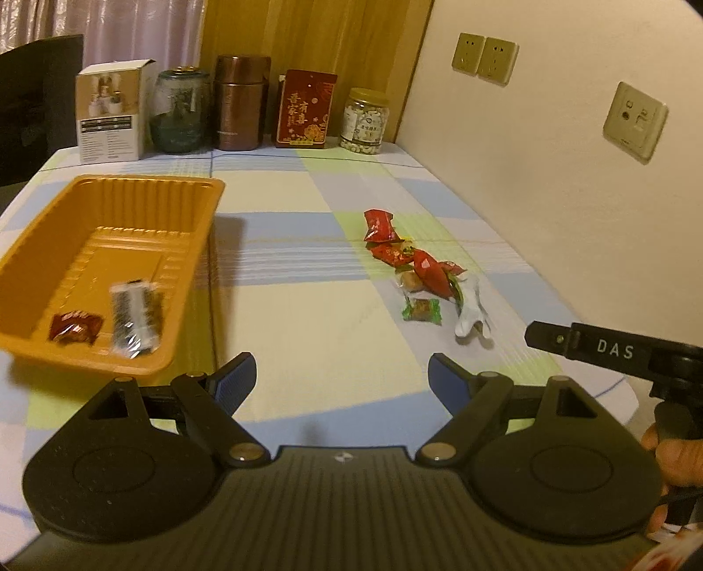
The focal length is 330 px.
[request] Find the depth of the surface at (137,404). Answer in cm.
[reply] Its depth is about 7.2 centimetres.
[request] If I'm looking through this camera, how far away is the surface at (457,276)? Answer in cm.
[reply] Looks like 36.9 centimetres.
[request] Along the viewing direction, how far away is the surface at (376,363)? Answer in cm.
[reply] That's 28.0 centimetres.
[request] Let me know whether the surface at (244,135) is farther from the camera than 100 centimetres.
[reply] nope
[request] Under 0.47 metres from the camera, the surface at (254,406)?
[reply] yep
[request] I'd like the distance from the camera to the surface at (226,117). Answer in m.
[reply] It's 0.548 metres away.
